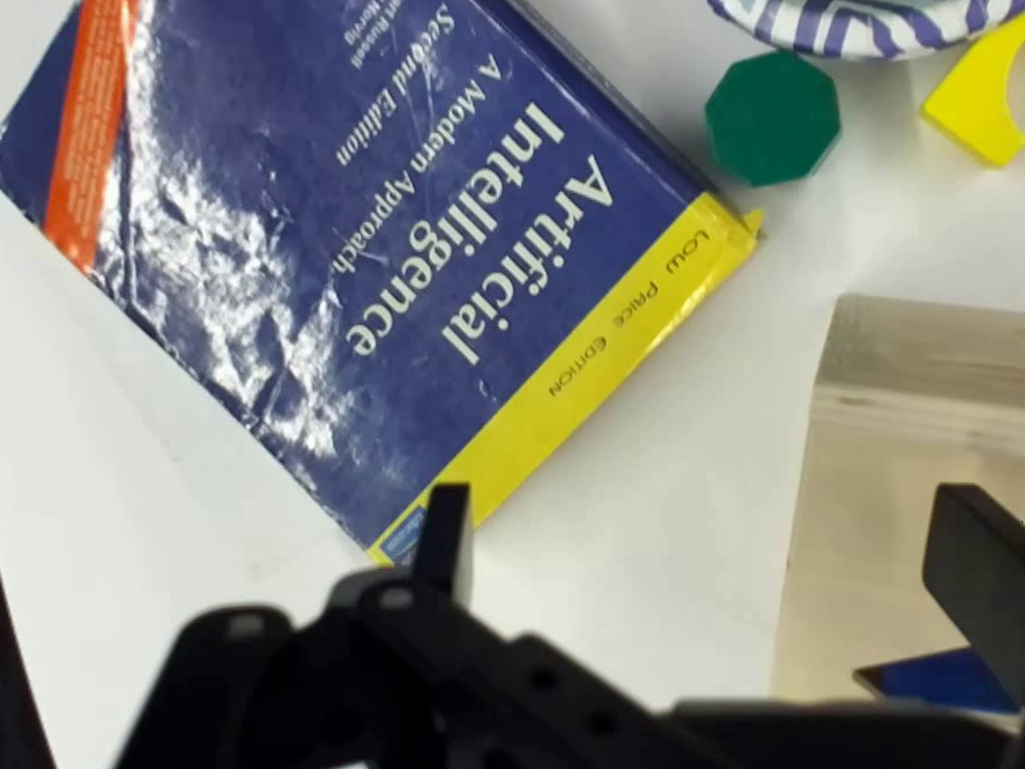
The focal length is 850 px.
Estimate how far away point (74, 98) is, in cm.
32.1
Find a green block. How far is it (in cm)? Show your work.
Position in the image: (774, 100)
Opposite edges: (707, 130), (837, 106)
Size in pixels = sqrt((837 - 707)^2 + (130 - 106)^2) = 132 px
Physical size ≈ 3.7 cm
Distance = focal length * physical size / size in pixels = 850 * 3.7 / 132 = 23.8 cm
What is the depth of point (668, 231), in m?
0.270
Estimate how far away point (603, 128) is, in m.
0.268
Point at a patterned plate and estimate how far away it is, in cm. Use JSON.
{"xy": [903, 36], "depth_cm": 24.0}
